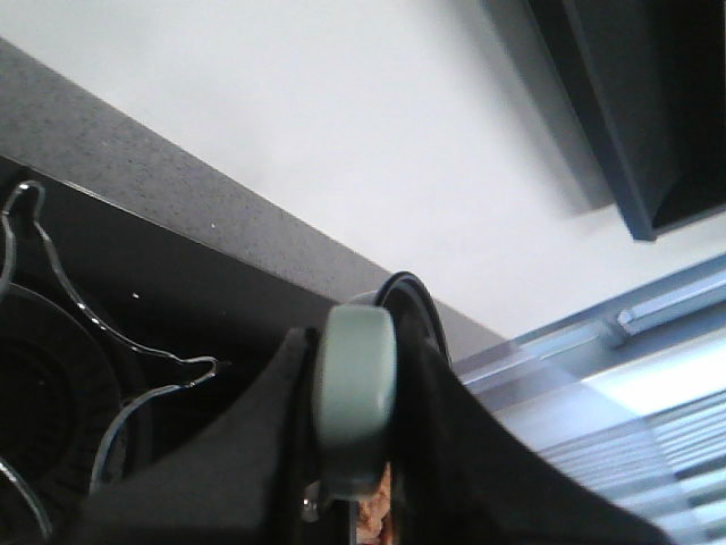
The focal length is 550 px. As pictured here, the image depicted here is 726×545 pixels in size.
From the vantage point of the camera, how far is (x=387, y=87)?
0.492 metres

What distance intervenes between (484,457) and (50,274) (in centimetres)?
25.6

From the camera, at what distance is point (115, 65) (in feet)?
1.371

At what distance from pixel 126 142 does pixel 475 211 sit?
42.5cm

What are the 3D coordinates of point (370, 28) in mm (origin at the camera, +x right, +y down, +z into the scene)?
(5, -170, 435)

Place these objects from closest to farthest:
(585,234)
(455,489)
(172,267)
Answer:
(455,489), (172,267), (585,234)

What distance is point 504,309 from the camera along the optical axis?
1.017 m

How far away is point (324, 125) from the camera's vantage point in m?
0.517

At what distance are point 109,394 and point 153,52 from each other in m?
0.254

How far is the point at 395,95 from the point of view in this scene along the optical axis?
0.502 m

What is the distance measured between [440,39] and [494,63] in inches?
2.48

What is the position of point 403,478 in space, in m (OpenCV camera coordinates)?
(0.007, 0.041, 0.098)

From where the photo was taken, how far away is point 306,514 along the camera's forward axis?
0.184m

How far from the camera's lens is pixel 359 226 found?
680 mm

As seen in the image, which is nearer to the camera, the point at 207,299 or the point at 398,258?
the point at 207,299

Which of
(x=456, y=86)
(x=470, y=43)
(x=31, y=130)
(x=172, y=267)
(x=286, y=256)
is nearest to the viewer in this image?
(x=31, y=130)

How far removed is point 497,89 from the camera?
0.523 metres

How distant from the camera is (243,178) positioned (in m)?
0.559

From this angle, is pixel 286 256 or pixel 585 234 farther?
pixel 585 234

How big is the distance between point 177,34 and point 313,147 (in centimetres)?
16.9

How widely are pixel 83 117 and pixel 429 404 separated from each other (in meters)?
0.411

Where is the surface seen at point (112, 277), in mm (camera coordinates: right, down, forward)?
(-162, 19, 360)

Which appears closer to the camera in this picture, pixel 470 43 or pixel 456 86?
pixel 470 43
